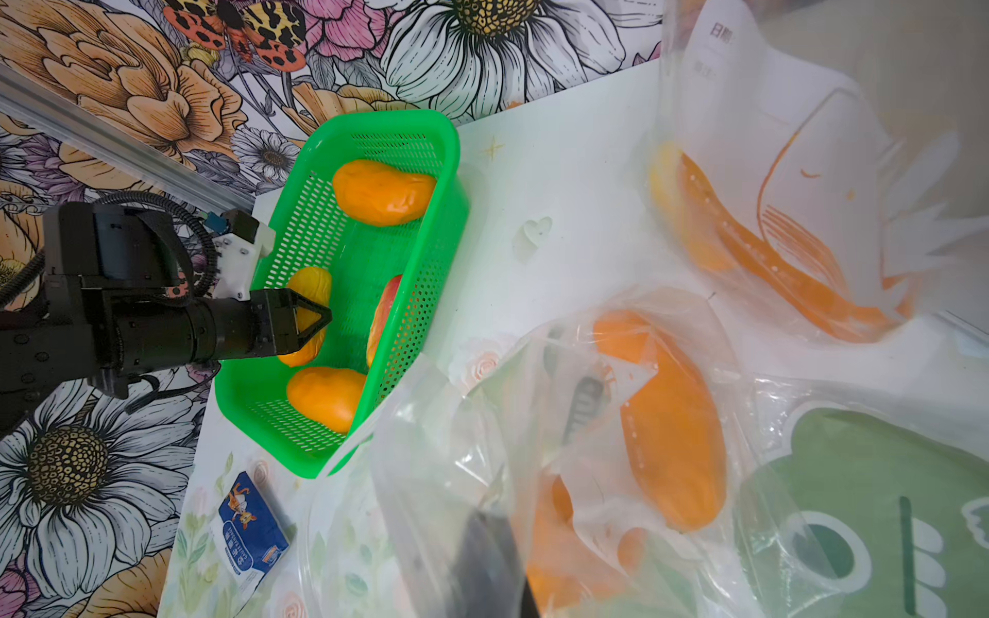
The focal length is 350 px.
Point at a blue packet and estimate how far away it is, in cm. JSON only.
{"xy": [249, 535], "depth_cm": 42.8}
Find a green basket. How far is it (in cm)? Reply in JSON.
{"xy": [410, 140], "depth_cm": 40.2}
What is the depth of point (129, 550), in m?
0.525
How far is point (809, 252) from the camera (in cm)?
17.8
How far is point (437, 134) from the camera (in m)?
0.362
